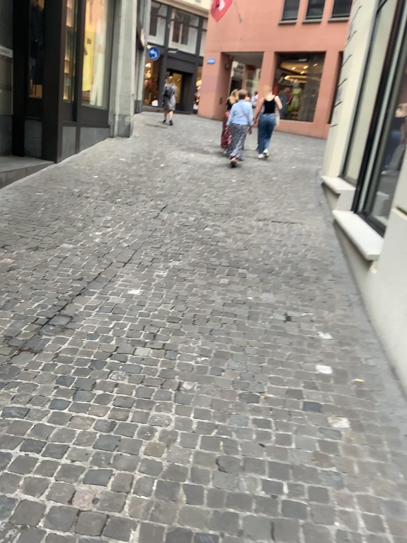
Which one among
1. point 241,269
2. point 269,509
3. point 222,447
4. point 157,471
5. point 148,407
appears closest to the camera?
point 269,509

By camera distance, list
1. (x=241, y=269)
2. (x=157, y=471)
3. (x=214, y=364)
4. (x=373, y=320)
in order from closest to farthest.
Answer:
1. (x=157, y=471)
2. (x=214, y=364)
3. (x=373, y=320)
4. (x=241, y=269)

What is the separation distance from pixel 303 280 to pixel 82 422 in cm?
268

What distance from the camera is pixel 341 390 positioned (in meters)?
2.50

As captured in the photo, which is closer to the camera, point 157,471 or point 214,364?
point 157,471

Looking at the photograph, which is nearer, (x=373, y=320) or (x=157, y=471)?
(x=157, y=471)

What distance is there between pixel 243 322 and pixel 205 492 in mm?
1622

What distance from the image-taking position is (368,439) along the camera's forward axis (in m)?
2.13

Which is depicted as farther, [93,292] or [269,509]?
[93,292]

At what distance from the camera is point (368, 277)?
3.70 meters

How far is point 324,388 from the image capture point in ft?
8.24

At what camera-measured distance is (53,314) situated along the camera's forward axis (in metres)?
3.06

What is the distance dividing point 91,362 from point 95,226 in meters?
2.61

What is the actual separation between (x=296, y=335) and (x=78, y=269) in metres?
1.94

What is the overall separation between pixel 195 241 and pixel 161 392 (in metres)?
2.71

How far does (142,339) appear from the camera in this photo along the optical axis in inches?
112

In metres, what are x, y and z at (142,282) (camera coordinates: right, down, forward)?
(-0.51, 0.14, 3.77)

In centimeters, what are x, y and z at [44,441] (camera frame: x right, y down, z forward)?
(-67, 74, 189)

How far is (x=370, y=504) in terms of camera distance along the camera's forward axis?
174 centimetres

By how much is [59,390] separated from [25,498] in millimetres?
691

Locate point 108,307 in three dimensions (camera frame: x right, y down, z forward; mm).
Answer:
(-684, 304, 3248)

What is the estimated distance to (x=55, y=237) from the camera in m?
4.47

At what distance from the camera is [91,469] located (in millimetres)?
1776
